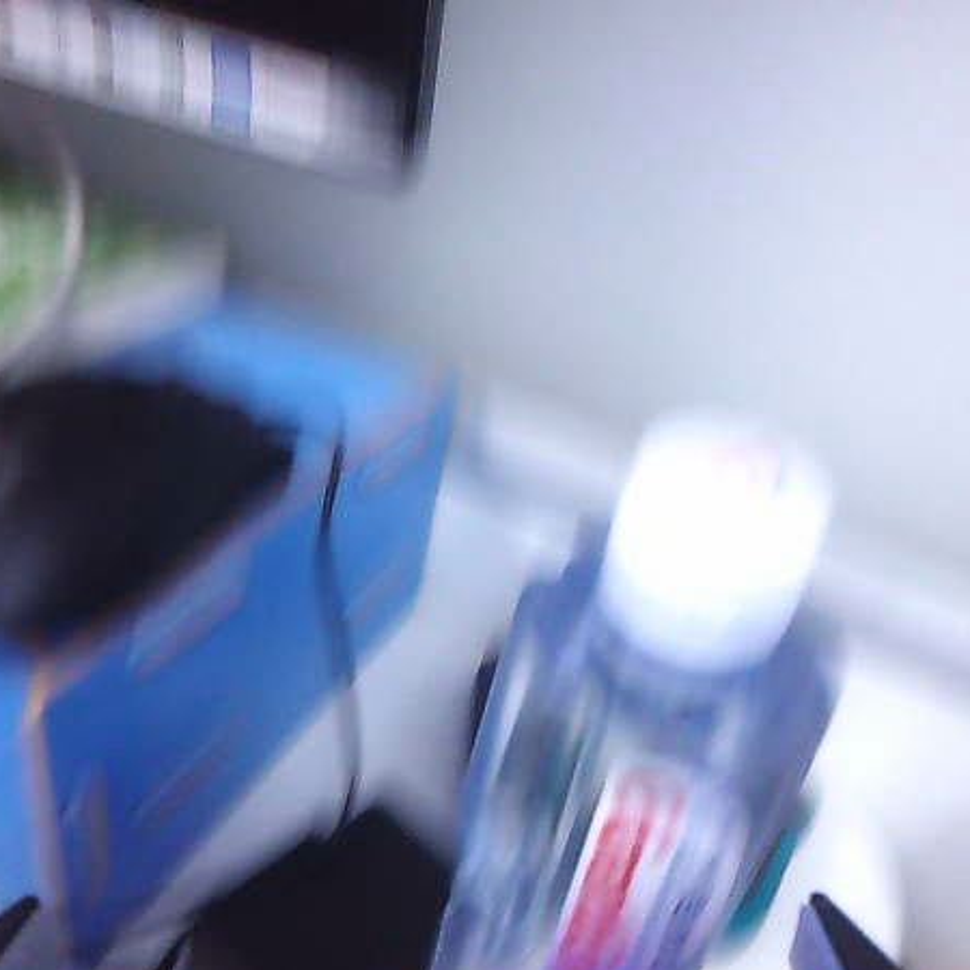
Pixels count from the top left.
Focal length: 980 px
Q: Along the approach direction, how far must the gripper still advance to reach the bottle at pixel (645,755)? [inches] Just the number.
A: 2.0
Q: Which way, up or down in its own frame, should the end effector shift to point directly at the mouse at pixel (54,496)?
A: down
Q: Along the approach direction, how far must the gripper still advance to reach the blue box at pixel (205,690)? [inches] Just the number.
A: 6.1
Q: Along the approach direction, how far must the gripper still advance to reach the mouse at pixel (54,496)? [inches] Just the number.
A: 5.7
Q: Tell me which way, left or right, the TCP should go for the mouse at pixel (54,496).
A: left
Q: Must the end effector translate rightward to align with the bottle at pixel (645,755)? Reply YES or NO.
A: YES
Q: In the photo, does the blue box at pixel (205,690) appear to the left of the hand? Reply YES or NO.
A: YES
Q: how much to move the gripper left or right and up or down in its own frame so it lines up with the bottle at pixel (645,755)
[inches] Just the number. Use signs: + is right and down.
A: 1.1, 1.3
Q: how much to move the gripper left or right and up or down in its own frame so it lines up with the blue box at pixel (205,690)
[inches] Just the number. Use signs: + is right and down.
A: -3.4, 4.5
